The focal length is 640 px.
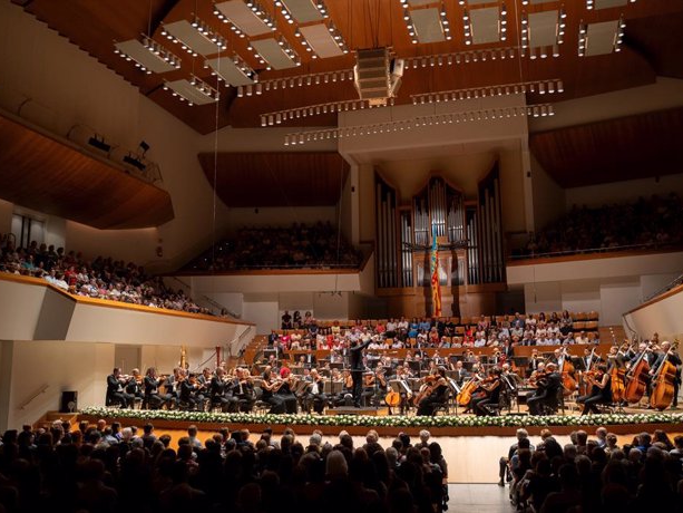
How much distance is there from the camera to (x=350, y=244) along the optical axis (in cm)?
2608

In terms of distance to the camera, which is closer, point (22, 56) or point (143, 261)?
point (22, 56)

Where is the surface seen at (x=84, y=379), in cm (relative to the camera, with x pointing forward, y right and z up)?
(1579, -627, -300)

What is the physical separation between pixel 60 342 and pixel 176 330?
3.88 meters

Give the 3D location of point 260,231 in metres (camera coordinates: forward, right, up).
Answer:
(27.34, -3.44, 1.06)

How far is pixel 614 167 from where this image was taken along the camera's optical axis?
23.3 m

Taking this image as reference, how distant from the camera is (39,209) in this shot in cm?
1833

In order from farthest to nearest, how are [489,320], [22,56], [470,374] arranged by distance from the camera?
[489,320]
[22,56]
[470,374]

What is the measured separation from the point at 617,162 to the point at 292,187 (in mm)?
12531

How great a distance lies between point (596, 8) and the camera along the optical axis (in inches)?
546

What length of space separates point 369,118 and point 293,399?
13572 mm

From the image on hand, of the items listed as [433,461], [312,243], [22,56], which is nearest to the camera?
[433,461]

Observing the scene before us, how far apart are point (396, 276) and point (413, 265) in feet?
2.71

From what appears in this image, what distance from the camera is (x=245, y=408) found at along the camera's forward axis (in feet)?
45.8

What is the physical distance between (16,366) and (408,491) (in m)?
11.9

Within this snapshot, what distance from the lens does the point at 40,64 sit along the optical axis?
668 inches

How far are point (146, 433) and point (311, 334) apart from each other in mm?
13686

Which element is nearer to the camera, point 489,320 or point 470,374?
point 470,374

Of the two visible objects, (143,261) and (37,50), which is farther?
(143,261)

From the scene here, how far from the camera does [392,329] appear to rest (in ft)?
69.7

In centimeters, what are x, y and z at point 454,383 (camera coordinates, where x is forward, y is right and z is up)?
(1281, 225, -252)

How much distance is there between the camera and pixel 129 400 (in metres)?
14.6

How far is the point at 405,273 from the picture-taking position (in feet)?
83.5
